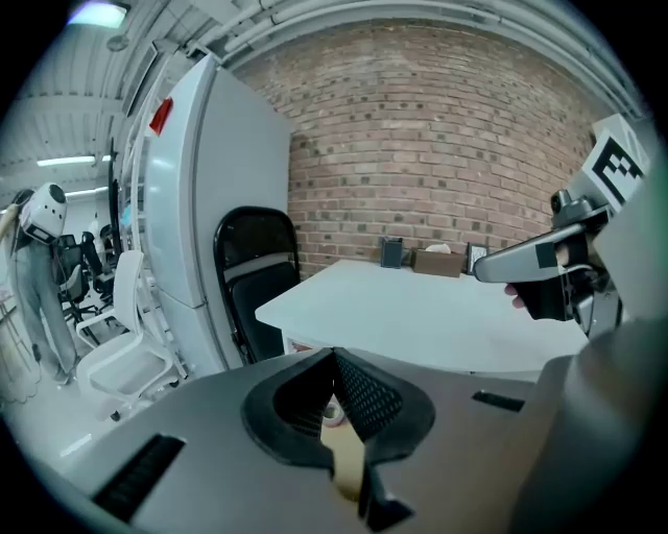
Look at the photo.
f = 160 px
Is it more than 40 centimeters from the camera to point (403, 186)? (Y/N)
Y.
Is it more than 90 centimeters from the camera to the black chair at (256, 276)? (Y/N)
N.
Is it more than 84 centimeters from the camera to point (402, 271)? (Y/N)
N.
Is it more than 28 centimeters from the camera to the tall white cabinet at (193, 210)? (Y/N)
Y.
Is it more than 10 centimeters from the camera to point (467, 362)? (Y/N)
Y.
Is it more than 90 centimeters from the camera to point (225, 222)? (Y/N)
N.
